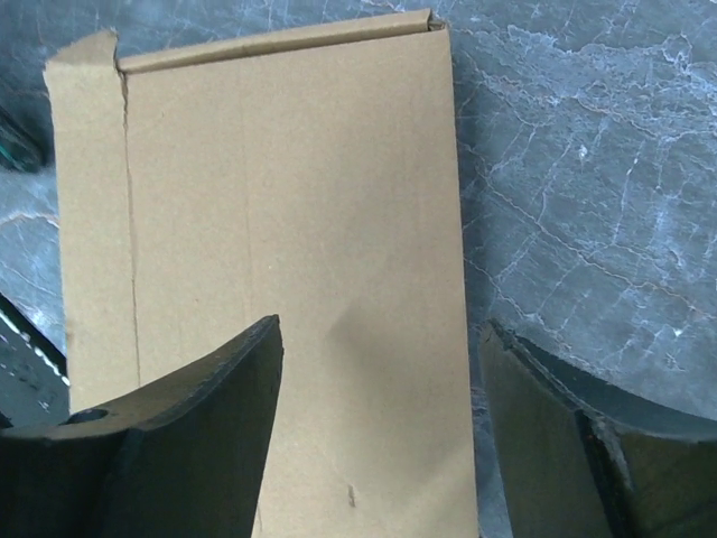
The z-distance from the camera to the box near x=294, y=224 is 18.3 centimeters.
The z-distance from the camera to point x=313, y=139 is 18.2 centimeters.
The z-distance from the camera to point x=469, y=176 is 20.0 centimeters.
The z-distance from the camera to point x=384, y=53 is 17.6 centimeters.
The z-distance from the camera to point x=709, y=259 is 17.9 centimeters.
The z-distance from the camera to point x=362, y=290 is 17.8 centimeters.
